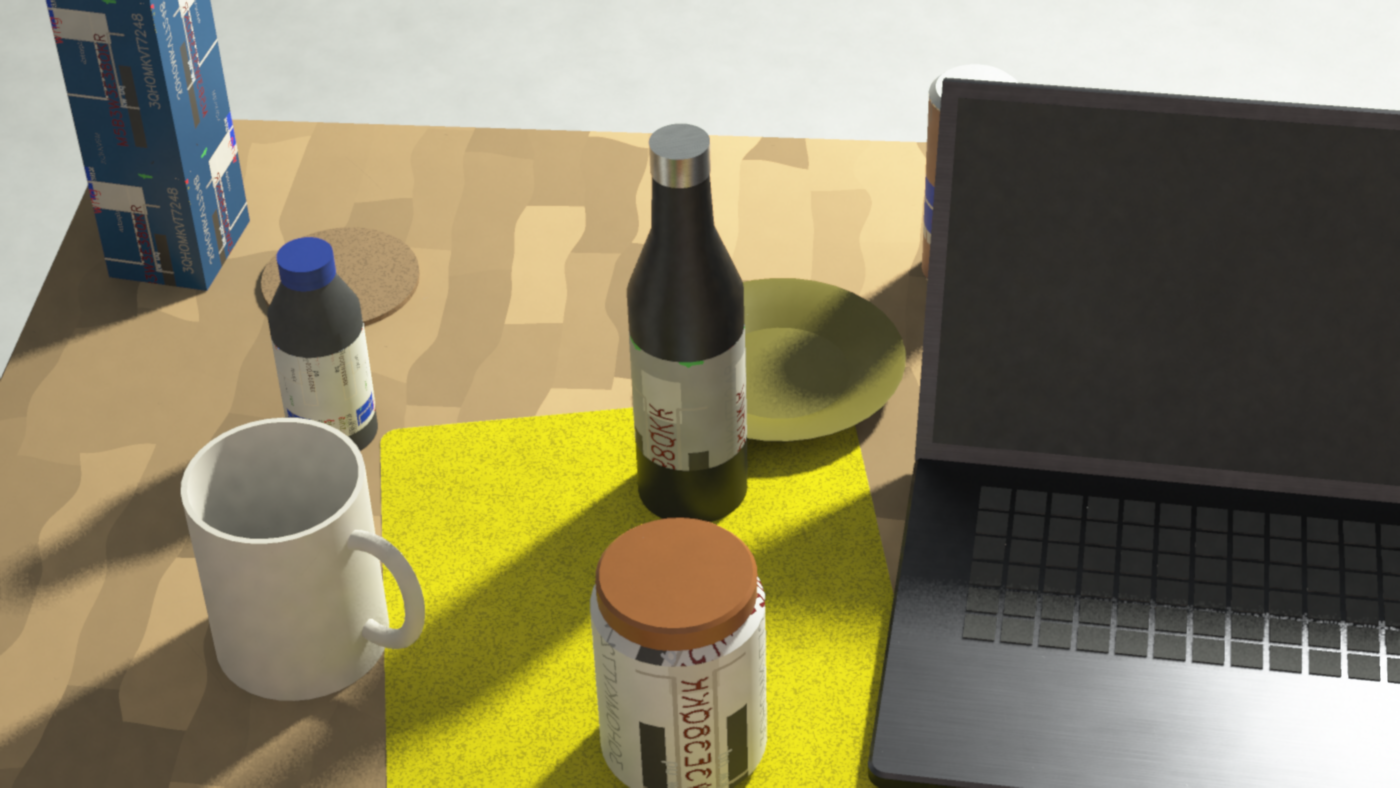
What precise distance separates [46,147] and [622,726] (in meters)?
1.674

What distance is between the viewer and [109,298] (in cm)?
153.4

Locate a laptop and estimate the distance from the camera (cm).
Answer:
[1152,449], 136.9 cm

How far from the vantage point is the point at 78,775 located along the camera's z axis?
1255 mm

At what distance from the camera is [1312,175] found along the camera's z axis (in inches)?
51.75

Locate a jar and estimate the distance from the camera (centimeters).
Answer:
(680,656), 116.3 centimeters

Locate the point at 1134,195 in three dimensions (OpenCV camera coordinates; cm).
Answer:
(22.6, -10.3, 133.2)

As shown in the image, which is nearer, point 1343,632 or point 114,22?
point 1343,632

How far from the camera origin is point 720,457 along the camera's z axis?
4.423 feet

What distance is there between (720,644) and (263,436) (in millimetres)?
272

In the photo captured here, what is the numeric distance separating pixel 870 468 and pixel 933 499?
0.051 m

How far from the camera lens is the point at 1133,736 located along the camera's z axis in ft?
4.068

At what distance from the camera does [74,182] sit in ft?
8.672

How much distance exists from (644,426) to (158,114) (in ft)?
1.137

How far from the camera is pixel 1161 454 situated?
1.369 metres

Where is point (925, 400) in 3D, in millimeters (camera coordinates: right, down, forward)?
(122, 4, 1382)

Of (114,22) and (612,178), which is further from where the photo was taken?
(612,178)

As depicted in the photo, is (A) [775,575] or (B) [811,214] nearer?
(A) [775,575]

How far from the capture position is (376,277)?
5.038 feet
